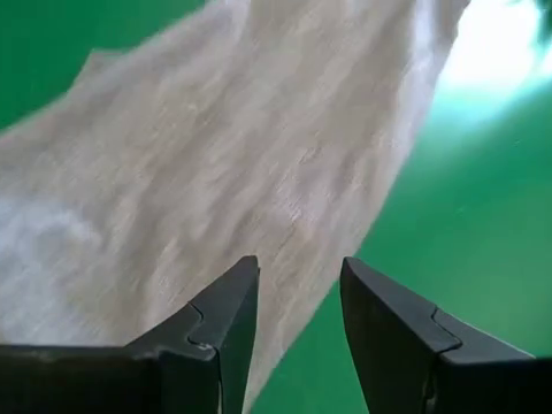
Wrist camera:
<question>Quick one: depth of the spot at 18,87? Report lengths in centimetres. Format: JSON</question>
<answer>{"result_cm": 19.7}</answer>
<question>the spot at 132,137 or the spot at 222,329 nearer to camera
Format: JSON</question>
<answer>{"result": "spot at 222,329"}</answer>
<question>I'd like to know which is nearer the camera: the spot at 359,38 or the spot at 41,100. Format: JSON</question>
<answer>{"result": "spot at 41,100"}</answer>
<question>Give an estimate of the distance between the spot at 222,329 and the spot at 154,136. Report lengths in centimetres. Format: JSON</question>
<answer>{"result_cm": 17.9}</answer>
<question>Estimate how far from the lens the spot at 230,253 is. Report lengths in centimetres. Format: JSON</question>
<answer>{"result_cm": 21.7}</answer>
<question>In this picture, how far from the camera is the spot at 154,136? Report lengths in centimetres. Format: JSON</question>
<answer>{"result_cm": 21.9}</answer>
